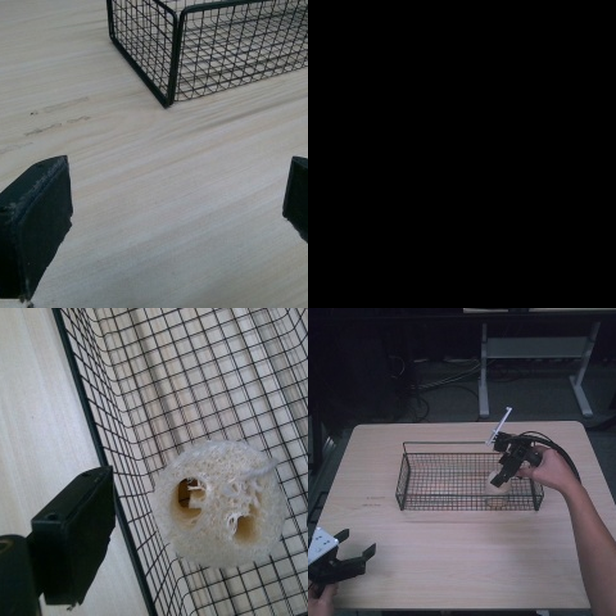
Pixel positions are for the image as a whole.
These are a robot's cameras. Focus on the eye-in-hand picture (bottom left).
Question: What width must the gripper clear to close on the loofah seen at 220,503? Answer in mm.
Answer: 59 mm

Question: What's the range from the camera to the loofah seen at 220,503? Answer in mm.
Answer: 128 mm

